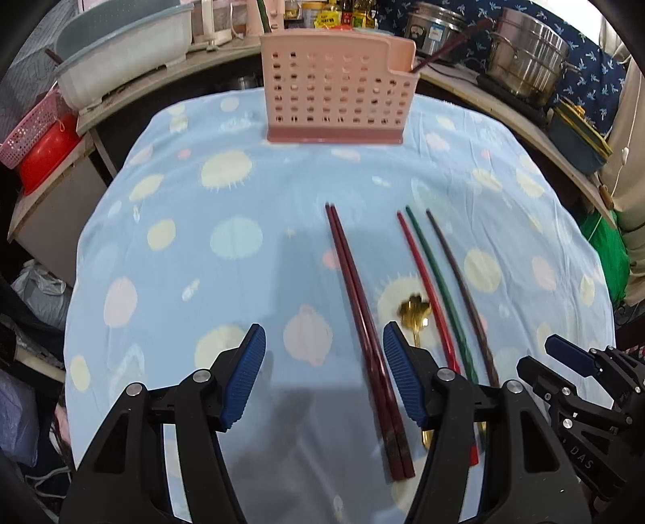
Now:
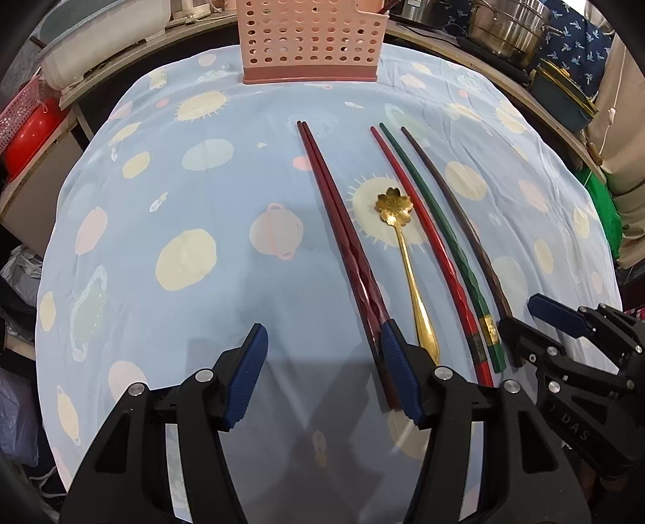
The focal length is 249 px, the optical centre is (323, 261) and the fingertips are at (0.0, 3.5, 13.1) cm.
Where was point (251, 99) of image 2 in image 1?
[277, 168]
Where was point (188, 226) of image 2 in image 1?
[223, 321]
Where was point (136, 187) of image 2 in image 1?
[163, 263]
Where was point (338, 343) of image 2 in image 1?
[356, 433]
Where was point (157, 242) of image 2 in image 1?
[192, 333]
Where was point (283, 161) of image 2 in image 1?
[311, 256]
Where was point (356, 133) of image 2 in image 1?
[383, 220]
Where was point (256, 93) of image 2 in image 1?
[283, 162]
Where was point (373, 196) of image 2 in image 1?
[396, 301]
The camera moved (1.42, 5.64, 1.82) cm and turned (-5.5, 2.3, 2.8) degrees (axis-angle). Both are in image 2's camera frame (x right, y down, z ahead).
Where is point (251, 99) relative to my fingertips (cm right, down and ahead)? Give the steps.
Same point in image 1: (277, 168)
Lens distortion: too large to triangulate
Depth ≈ 22.5 cm
Right of the camera ≈ -8.0 cm
Down from the camera ≈ -18.0 cm
From the fingertips = (right, down, depth) - fingertips = (-8.0, -18.0, 22.5) - (0.0, 3.5, 13.1) = (-8.0, -21.5, 9.4) cm
Would closing now pinch that exact spot? no
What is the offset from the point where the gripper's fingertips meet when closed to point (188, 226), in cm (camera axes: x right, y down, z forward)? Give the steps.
Same point in image 1: (223, 321)
Lens distortion: too large to triangulate
Depth ≈ 15.4 cm
Right of the camera ≈ -9.4 cm
Down from the camera ≈ -2.4 cm
From the fingertips = (right, down, depth) - fingertips = (-9.4, -2.4, 15.4) - (0.0, 3.5, 13.1) = (-9.4, -5.9, 2.3) cm
Would closing now pinch that exact spot? no
